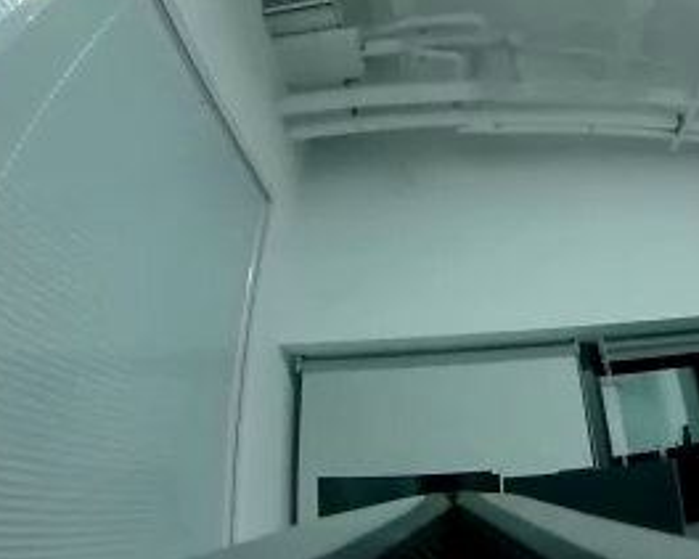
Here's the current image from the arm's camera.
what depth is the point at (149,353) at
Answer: 103.2 centimetres
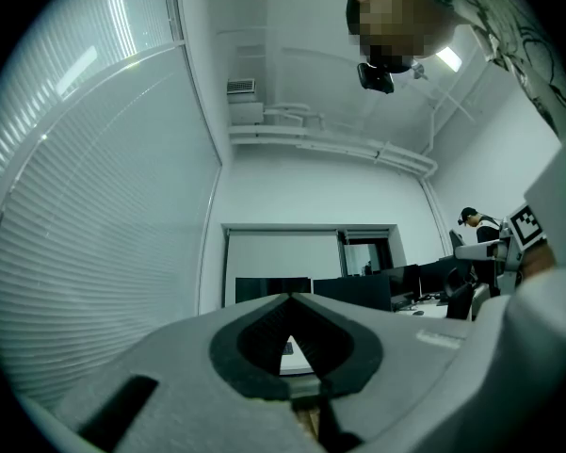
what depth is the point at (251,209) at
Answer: 152.3 centimetres
